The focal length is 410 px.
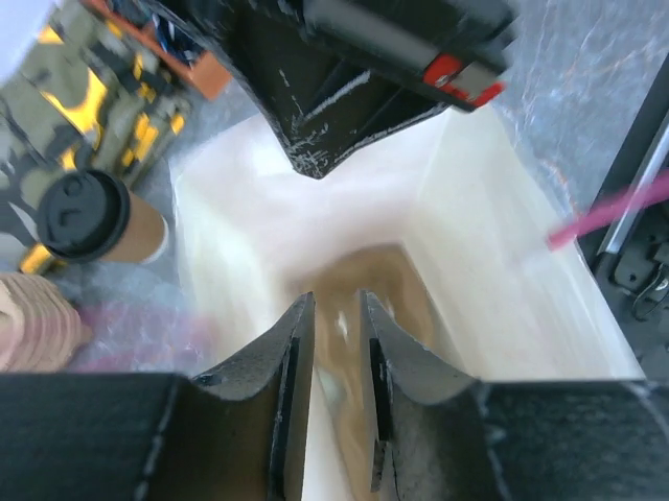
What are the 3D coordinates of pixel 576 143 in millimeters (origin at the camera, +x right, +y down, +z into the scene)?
(229, -105, 393)

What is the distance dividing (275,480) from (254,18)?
10.5cm

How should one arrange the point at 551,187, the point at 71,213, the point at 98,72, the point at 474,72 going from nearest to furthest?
the point at 474,72
the point at 71,213
the point at 551,187
the point at 98,72

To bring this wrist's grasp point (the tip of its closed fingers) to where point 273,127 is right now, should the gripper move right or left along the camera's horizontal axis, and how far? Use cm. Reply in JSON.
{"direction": "left", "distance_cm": 2.2}

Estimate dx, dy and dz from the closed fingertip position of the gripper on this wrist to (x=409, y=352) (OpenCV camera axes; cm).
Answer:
(1.7, 0.4, -5.8)

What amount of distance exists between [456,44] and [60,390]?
8.8 centimetres

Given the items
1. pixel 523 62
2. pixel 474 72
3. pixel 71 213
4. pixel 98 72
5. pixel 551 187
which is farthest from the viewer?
pixel 98 72

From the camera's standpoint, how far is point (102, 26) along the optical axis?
18.56 inches

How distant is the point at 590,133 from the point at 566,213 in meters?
0.09

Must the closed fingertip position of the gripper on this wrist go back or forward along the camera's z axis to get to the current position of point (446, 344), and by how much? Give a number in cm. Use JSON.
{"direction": "forward", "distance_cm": 22.1}

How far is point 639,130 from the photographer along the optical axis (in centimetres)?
38.6

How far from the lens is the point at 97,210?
350 mm

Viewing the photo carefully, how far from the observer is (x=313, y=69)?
0.12m

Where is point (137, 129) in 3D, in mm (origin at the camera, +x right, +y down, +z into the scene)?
(-230, -139, 460)

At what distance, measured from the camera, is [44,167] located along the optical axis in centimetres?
44.8

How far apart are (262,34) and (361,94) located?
34 millimetres

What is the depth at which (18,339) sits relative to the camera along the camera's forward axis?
340 mm

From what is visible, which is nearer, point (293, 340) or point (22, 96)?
point (293, 340)

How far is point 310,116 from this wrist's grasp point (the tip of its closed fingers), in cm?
6.6

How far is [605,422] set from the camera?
0.103 feet

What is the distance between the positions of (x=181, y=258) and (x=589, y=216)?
1.347 ft

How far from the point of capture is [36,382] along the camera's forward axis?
34 mm

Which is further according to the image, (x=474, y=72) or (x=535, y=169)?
(x=535, y=169)

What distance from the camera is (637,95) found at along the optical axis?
1.288ft

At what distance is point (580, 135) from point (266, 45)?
385 millimetres

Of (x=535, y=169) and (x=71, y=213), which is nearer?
(x=71, y=213)

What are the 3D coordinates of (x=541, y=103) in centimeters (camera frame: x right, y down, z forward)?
(20.2, -14.9, 40.7)
